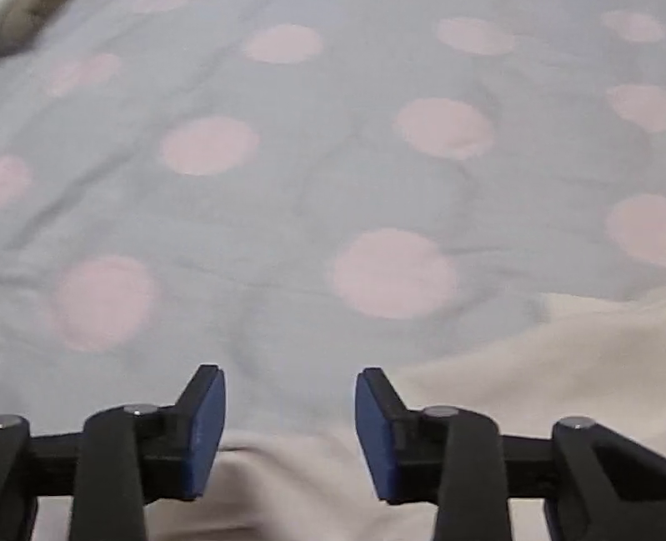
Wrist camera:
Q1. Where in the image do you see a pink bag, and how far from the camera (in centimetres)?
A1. Pink bag not visible.

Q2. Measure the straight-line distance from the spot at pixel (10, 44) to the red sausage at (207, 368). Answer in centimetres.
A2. Red sausage not visible.

